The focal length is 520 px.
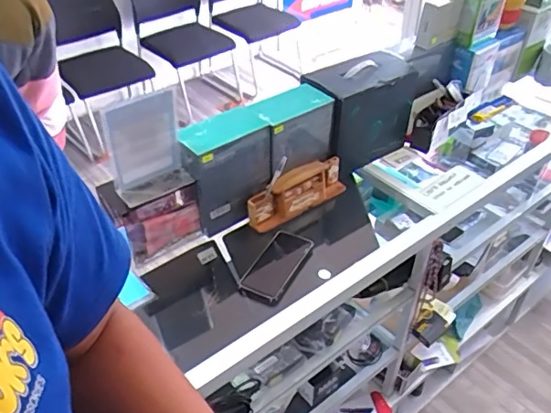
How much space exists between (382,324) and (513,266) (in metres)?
0.762

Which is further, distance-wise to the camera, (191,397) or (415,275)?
(415,275)

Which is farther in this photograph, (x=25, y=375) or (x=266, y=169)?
(x=266, y=169)

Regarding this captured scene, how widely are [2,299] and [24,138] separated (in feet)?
0.227

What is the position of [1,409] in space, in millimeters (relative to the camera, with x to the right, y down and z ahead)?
(-89, 66, 166)

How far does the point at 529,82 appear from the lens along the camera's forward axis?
1653mm

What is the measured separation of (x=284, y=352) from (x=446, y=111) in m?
0.652

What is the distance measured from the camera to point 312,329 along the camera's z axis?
1090 mm

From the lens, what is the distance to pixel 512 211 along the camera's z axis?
1.518 metres

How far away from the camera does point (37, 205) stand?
21.9cm

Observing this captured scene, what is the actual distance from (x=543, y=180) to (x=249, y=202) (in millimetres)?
1155

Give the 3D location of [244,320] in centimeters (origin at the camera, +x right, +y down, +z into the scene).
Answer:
(-7.1, 26.3, 117.8)

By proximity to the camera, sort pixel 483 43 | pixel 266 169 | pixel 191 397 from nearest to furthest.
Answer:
pixel 191 397 < pixel 266 169 < pixel 483 43

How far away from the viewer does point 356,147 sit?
1.180 m

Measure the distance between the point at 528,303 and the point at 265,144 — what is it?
146.2 centimetres

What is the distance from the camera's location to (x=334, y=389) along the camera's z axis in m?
1.306

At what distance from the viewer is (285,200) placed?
3.394 ft

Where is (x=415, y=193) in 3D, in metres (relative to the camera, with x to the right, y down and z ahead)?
(0.309, -0.028, 1.132)

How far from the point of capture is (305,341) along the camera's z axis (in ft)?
3.599

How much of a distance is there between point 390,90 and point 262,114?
0.310 metres

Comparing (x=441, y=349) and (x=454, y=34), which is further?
(x=441, y=349)

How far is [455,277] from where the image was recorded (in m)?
1.592

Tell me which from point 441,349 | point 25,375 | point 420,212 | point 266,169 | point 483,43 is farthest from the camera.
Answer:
point 441,349
